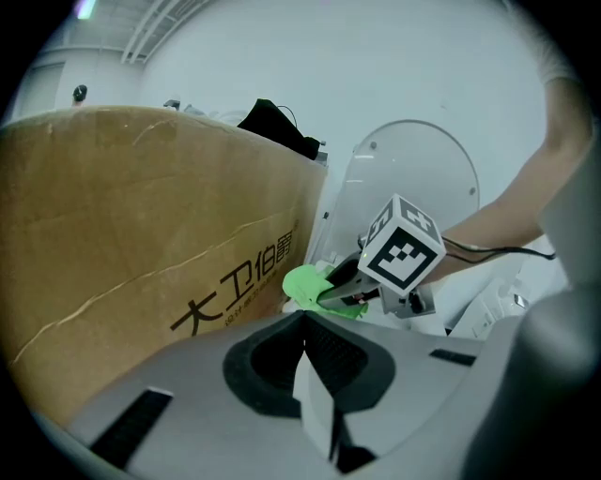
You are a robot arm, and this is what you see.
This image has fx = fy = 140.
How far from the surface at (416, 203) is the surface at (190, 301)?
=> 0.455 m
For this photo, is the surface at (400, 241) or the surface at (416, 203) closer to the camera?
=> The surface at (400, 241)
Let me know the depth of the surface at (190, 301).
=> 0.142 m
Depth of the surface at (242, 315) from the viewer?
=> 0.274 m
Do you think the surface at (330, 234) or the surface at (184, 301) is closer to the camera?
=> The surface at (184, 301)
